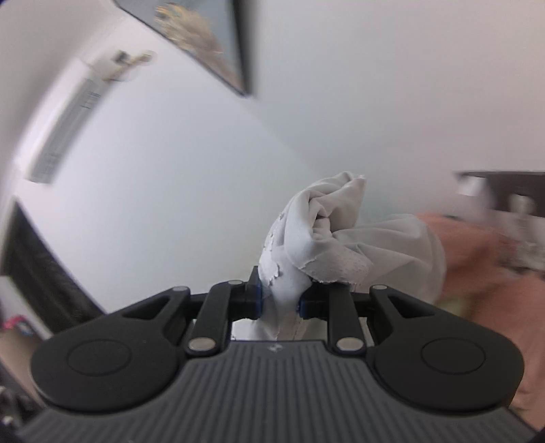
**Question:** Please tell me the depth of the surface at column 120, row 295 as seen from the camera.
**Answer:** Depth: 4.5ft.

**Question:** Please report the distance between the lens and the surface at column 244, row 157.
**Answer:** Approximately 4.3ft.

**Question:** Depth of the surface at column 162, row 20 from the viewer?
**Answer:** I'd estimate 2.4ft.

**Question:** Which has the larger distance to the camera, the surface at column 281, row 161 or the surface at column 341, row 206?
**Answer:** Looks like the surface at column 281, row 161.

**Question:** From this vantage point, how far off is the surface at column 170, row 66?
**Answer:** 4.0ft from the camera.

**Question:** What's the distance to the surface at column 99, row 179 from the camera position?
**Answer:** Roughly 4.1ft from the viewpoint.

